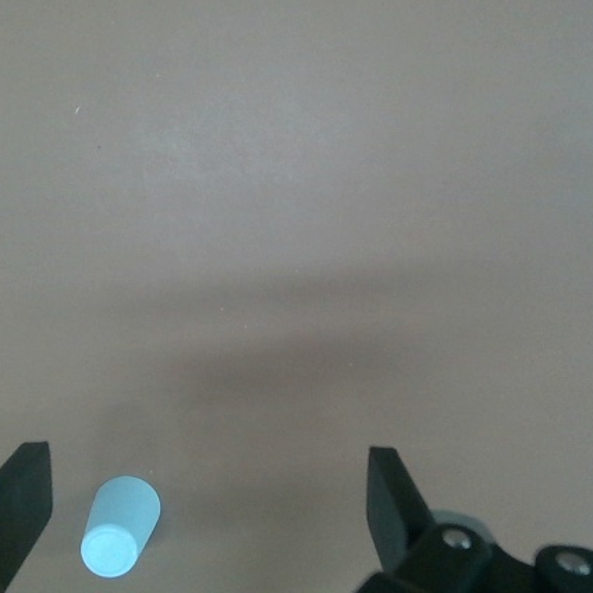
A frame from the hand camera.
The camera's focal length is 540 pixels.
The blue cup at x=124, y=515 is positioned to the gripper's left.
